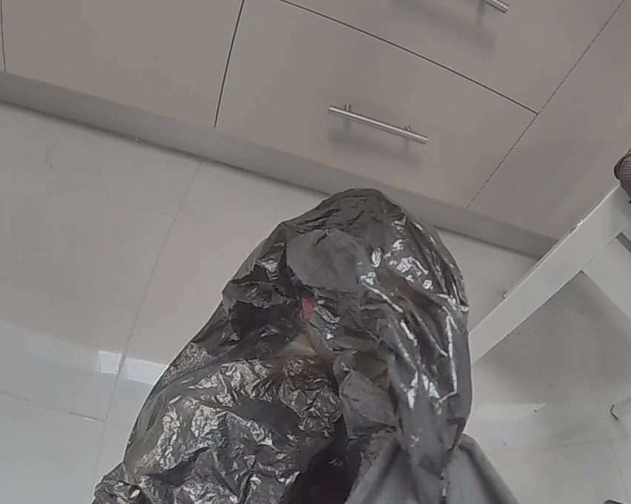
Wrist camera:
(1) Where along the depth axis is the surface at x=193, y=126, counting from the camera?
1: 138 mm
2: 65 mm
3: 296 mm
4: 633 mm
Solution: 4
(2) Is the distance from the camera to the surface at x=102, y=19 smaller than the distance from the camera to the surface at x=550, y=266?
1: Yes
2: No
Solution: 2
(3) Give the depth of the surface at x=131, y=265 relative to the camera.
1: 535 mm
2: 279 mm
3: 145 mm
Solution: 1
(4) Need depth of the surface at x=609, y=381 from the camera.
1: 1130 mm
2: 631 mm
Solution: 2
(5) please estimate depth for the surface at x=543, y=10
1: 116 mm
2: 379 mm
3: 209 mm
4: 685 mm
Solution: 2
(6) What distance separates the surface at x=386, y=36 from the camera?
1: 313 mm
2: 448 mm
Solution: 2
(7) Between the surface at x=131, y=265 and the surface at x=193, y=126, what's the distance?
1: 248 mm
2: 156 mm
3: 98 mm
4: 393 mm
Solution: 1
